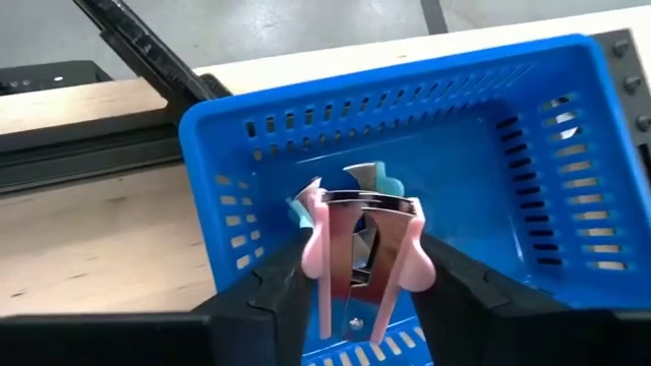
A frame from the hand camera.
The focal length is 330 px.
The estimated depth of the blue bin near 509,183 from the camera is 0.168 m.
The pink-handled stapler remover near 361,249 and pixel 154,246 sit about 0.097 m from each other.
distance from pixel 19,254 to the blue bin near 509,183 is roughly 0.224 m
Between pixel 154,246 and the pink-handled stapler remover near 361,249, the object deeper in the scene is pixel 154,246.
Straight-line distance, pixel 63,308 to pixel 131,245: 0.035 m.
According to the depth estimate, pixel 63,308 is 0.135 m from the camera.
